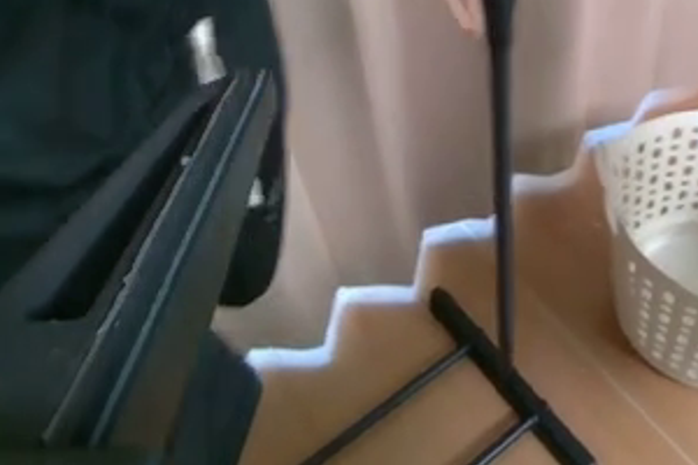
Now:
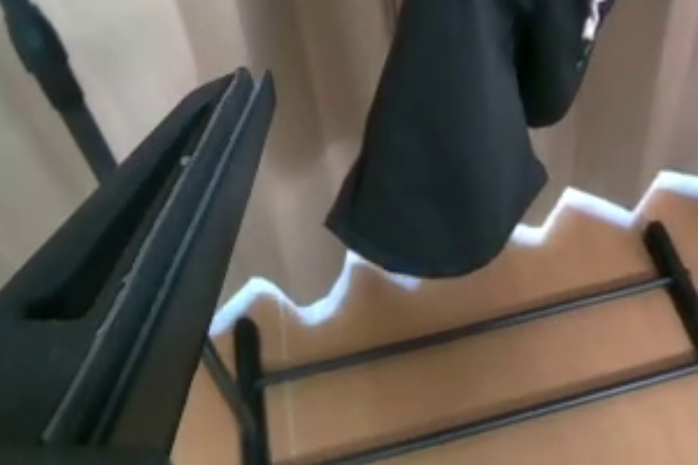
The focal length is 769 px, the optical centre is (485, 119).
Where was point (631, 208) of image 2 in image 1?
[408, 283]
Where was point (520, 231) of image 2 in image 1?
[299, 352]
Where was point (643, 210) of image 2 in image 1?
[422, 279]
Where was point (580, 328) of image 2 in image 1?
[393, 436]
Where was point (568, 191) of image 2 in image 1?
[338, 289]
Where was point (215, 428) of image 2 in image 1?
out of view
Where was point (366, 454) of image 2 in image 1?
out of view
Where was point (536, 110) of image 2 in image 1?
[222, 296]
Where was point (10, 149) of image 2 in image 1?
out of view
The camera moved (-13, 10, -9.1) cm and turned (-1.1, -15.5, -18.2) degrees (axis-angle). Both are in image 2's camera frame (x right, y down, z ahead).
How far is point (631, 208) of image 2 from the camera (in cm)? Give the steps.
Same point in image 1: (408, 283)
Lens distortion: small
Without the rotation = (408, 283) rotated by (1.1, 15.5, 18.2) degrees = (569, 269)
Shift in x = 569 − 631 = -62 px
Pixels from centre = 569 − 485 = 84 px
Depth = (focal length × move right − pixels from centre × move ahead) ÷ shift = (769 × (-13) − 84 × (-9.1)) ÷ (-62) = (-9997 − (-764.4)) ÷ (-62) = -9232.6 ÷ (-62) = 148.9 cm
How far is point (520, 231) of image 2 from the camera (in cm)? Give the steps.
Same point in image 1: (299, 352)
Lens distortion: small
Without the rotation = (299, 352) rotated by (1.1, 15.5, 18.2) degrees = (450, 293)
Shift in x = 450 − 520 = -70 px
Pixels from centre = 450 − 485 = -35 px
Depth = (focal length × move right − pixels from centre × move ahead) ÷ shift = (769 × (-13) − (-35) × (-9.1)) ÷ (-70) = (-9997 − 318.5) ÷ (-70) = -10315.5 ÷ (-70) = 147.4 cm
